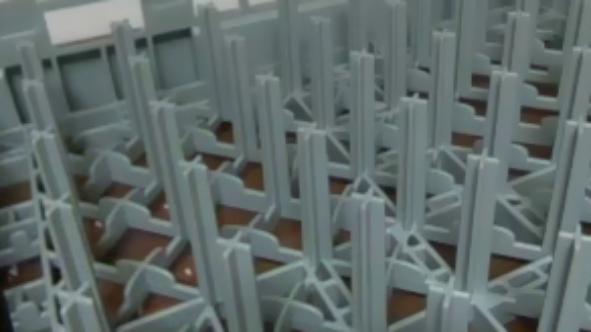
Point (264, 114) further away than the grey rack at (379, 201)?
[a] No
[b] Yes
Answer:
[b] Yes
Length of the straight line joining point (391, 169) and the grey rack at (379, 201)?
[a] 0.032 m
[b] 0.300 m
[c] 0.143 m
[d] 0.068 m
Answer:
[c] 0.143 m
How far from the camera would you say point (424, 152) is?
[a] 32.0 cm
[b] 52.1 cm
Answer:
[a] 32.0 cm
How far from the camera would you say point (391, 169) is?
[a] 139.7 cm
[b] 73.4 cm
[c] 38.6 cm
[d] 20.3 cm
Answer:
[c] 38.6 cm
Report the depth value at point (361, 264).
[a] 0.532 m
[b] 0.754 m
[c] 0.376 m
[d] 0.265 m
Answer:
[d] 0.265 m
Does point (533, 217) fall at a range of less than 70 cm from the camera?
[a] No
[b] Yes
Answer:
[b] Yes
